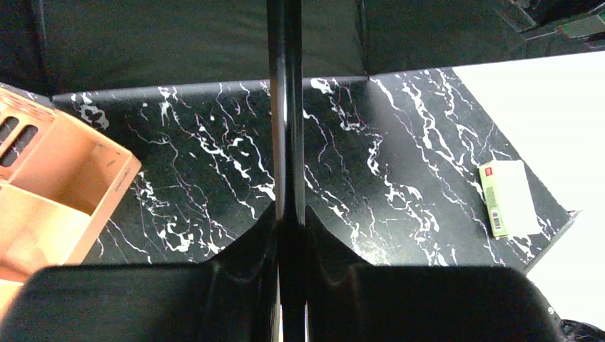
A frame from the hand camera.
<question>What's the camera depth reading for the spot at pixel (153, 63), in mm?</question>
<answer>Around 403 mm.</answer>
<question>Length of the straight line joining the spot at pixel (544, 126) and the spot at pixel (334, 110), in mm?</question>
<answer>Around 352 mm.</answer>
<question>How far does the camera sit from the spot at pixel (567, 89), in mm?</question>
<answer>Around 448 mm.</answer>
<question>Next: the spot at pixel (574, 164) or the spot at pixel (287, 201), which is closer to the camera?</question>
<answer>The spot at pixel (287, 201).</answer>
<question>Not the pixel distance, the real one: how far is the spot at pixel (153, 63) from the spot at pixel (529, 86), in mm?</question>
<answer>Around 570 mm.</answer>
<question>How far away does the spot at pixel (544, 126) sit from the point where this was shot, in mm?</question>
<answer>Around 502 mm.</answer>
<question>Distance of the spot at pixel (529, 86) from the lens, in mm?</question>
<answer>Around 489 mm.</answer>
